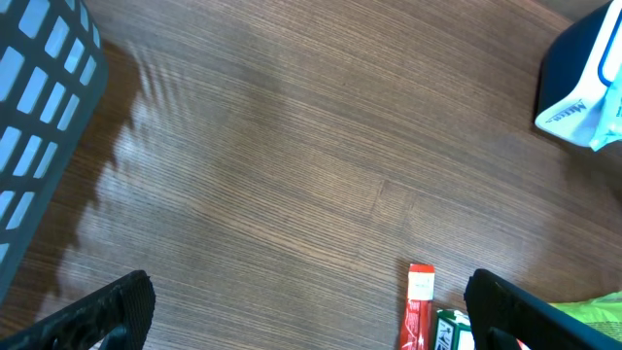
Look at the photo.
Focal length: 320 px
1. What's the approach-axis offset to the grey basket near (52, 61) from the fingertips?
Roughly 12.9 centimeters.
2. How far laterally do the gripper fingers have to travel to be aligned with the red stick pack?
Maybe 10.2 centimeters right.
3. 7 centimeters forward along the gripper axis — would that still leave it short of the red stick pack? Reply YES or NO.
YES
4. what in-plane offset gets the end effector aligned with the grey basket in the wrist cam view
Shift 15.7 centimeters left and 5.1 centimeters up.
